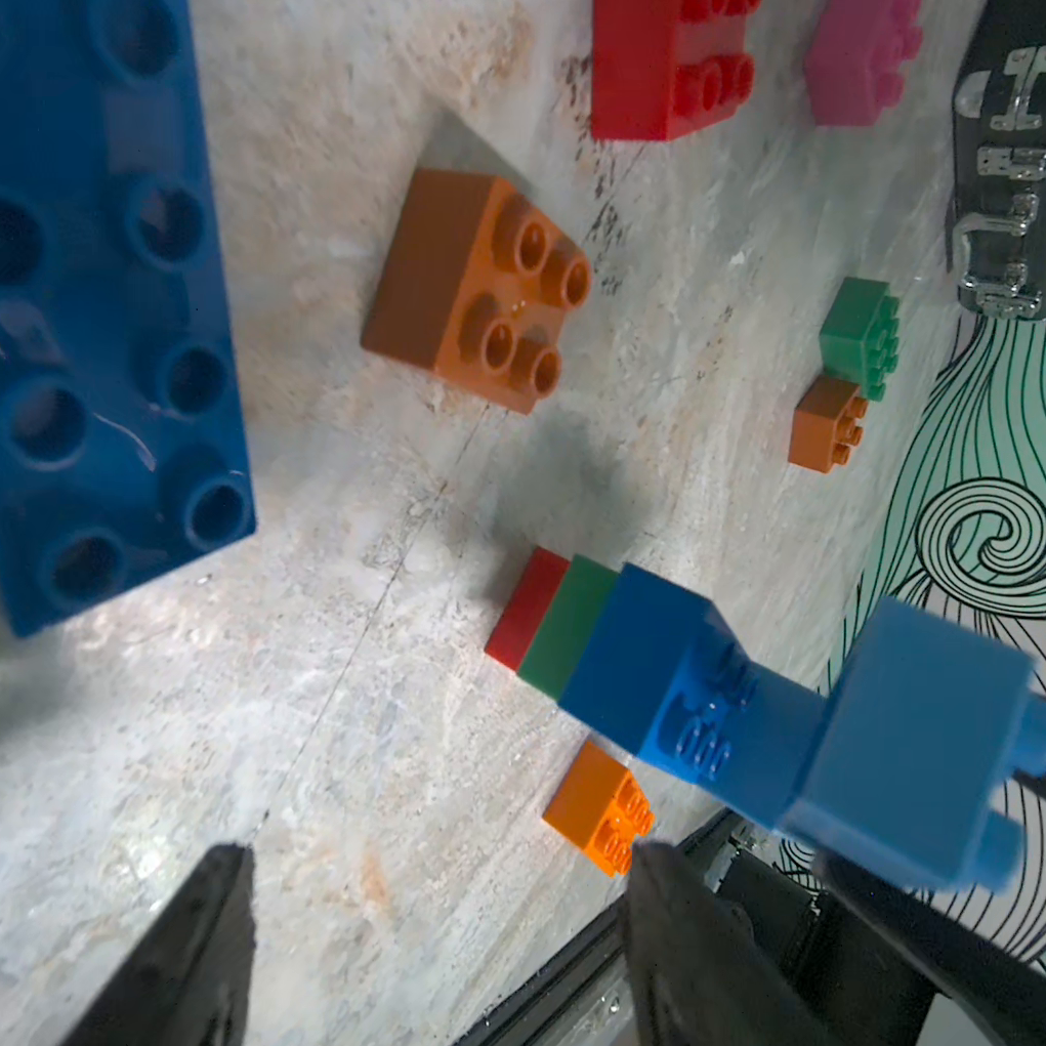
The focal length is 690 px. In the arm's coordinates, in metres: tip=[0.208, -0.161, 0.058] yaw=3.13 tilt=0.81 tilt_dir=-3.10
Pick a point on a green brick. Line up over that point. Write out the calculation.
Green brick: at (565, 633)
Spot straight below the gripper: (233, 680)
Gap right in the image ≈ 0.073 m
Gap up in the image ≈ -0.017 m, after correcting for the viewing angle (in raw pixels, the point is above the landing spot)
Image right, in the arm's axes = (cos(yaw), sin(yaw)) = (cos(3.13), sin(3.13)) = (-1.000, 0.012)
Image up, in the arm's axes = (-sin(yaw), cos(yaw)) = (-0.012, -1.000)
Move = gap right · image right + gap up · image up = 0.073 · (-1.000, 0.012) + (-0.017) · (-0.012, -1.000) = (-0.073, 0.018) m
New position = tip + move = (0.208, -0.161) + (-0.073, 0.018) = (0.135, -0.143) m
Distance to move = √((-0.073)² + 0.018²) = 0.075 m
Lined up already (within 0.02 m)? 0.075 ≥ 0.02, so no
